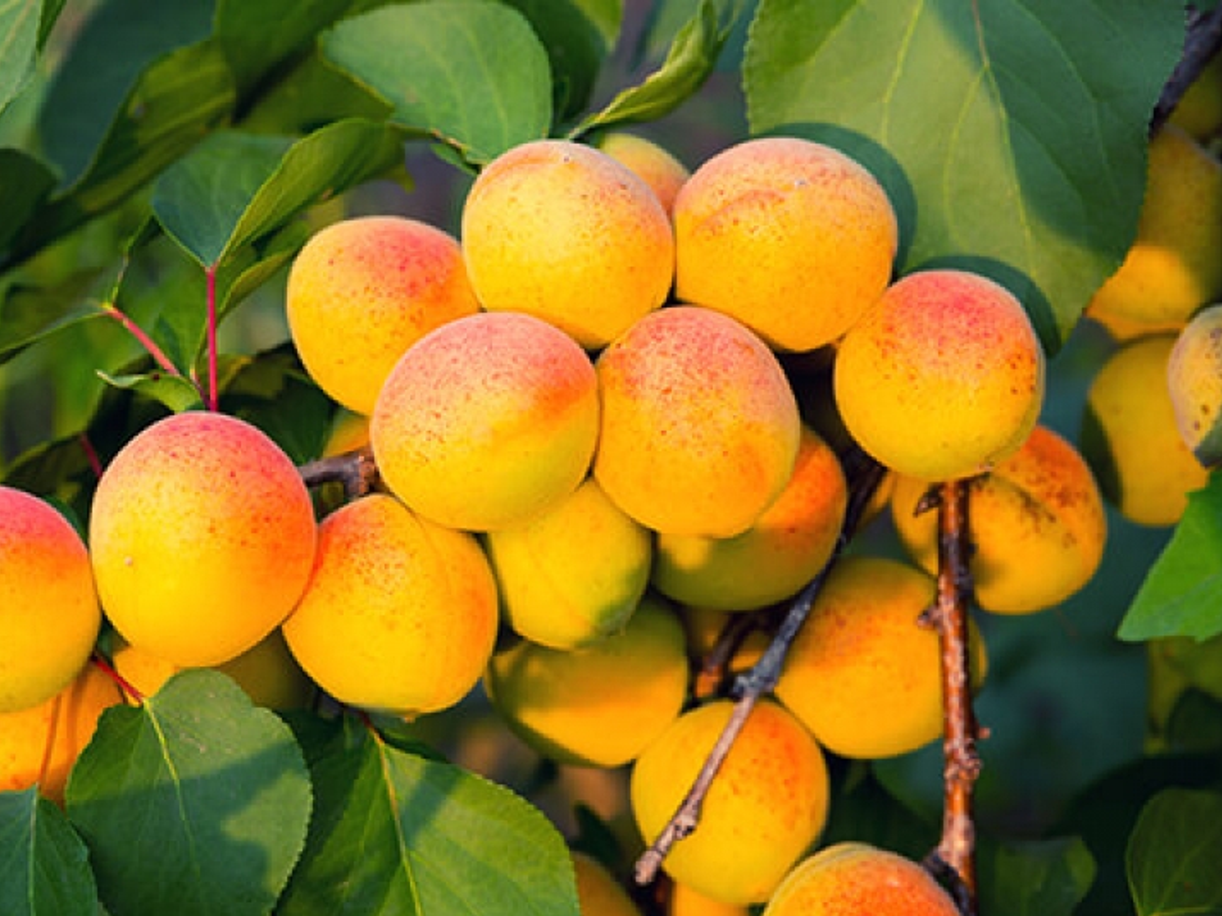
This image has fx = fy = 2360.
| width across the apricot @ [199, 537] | 3.9 cm |
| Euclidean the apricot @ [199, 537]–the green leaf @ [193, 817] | 5.2 cm |
